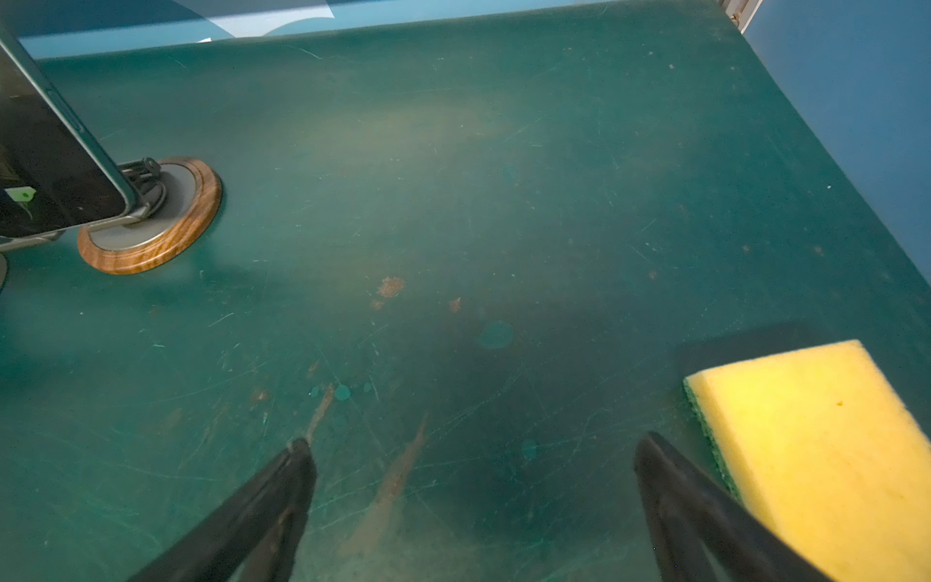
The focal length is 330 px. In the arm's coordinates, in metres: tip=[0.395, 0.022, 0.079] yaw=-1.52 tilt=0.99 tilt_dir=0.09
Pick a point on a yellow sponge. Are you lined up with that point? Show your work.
Yellow sponge: at (822, 445)
Where the gripper would land, going straight down: (473, 462)
Error right in the image ≈ 0.138 m
Error up in the image ≈ 0.003 m
Image right, in the arm's axes = (cos(yaw), sin(yaw)) = (cos(-1.52), sin(-1.52)) = (0.051, -0.999)
Image up, in the arm's axes = (-sin(yaw), cos(yaw)) = (0.999, 0.051)
Move = error right × image right + error up × image up = 0.138 × (0.051, -0.999) + 0.003 × (0.999, 0.051) = (0.010, -0.138) m
Goal = tip + move = (0.395, 0.022) + (0.010, -0.138) = (0.405, -0.116) m
Length of the move = √(0.010² + (-0.138)²) = 0.138 m
Lined up (within 0.02 m)? 0.138 ≥ 0.02, so no
